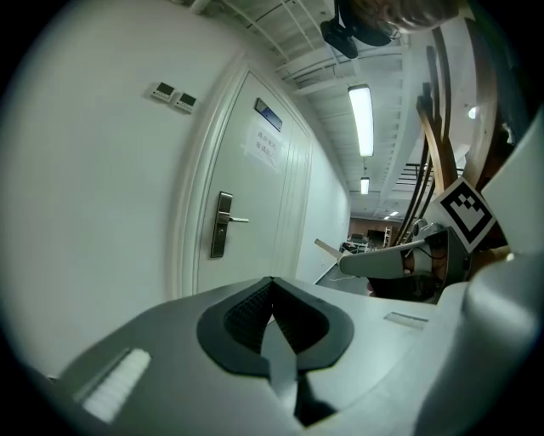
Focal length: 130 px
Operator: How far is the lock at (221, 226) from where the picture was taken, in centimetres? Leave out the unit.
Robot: 59.5
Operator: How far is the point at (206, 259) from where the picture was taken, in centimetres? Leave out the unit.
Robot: 55.7
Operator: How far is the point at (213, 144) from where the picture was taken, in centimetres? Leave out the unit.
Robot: 51.0
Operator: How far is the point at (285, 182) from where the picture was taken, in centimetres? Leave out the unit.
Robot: 96.7
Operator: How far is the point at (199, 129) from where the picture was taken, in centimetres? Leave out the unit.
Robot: 44.8
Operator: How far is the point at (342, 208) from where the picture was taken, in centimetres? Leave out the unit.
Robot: 284.8
